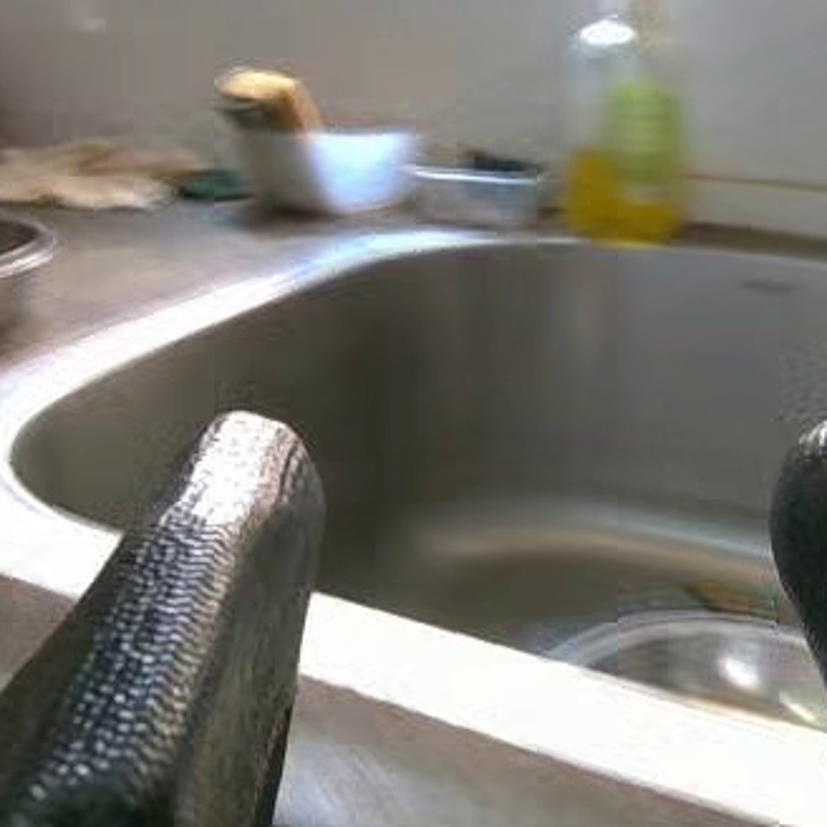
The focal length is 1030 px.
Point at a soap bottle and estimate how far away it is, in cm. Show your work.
Pixel: (626, 167)
Opposite edges: (571, 79), (676, 79)
Apparent size = 676 - 571 = 105 px
Actual size ≈ 6.5 cm
Depth = focal length * actual size / apparent size = 1030 * 6.5 / 105 = 63.8 cm
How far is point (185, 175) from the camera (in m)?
0.78
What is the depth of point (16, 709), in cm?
6.0
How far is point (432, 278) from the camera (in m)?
0.60
